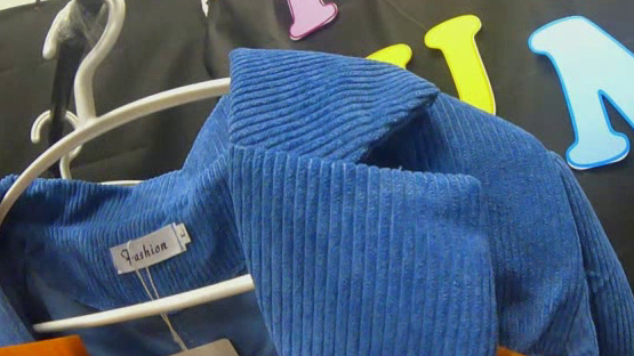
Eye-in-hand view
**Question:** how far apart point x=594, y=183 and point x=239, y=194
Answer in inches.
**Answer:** 25.5

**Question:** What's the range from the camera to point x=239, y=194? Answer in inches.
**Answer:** 4.2

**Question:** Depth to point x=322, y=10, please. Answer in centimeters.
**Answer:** 96.7

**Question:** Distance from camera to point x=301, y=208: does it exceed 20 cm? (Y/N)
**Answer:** N

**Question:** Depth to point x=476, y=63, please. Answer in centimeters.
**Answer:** 68.1

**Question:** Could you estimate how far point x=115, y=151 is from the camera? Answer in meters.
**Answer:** 0.994

